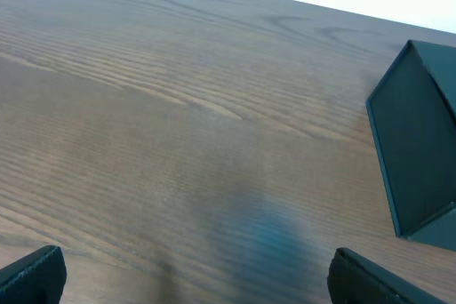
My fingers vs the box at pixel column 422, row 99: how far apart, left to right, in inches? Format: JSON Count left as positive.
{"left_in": -7.9}
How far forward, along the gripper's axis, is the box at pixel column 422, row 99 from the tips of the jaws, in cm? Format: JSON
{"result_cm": 17.8}
